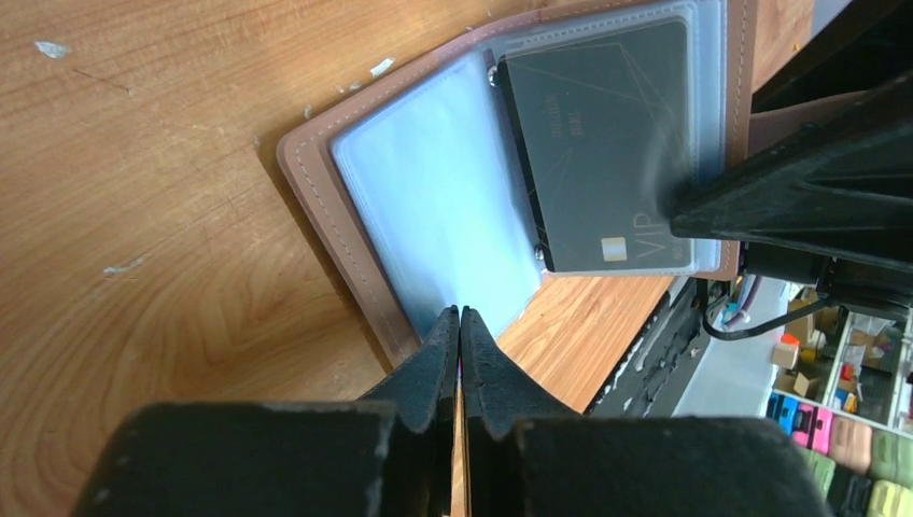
Q: For a two-finger grasp, how wide is the black VIP card seen at (594,91)?
(1) 5 cm
(2) 26 cm
(3) 12 cm
(4) 2 cm
A: (1)
Q: How far away does the card holder seen at (401,164) sit from the point where this was shot?
(1) 13 cm
(2) 8 cm
(3) 20 cm
(4) 31 cm
A: (1)
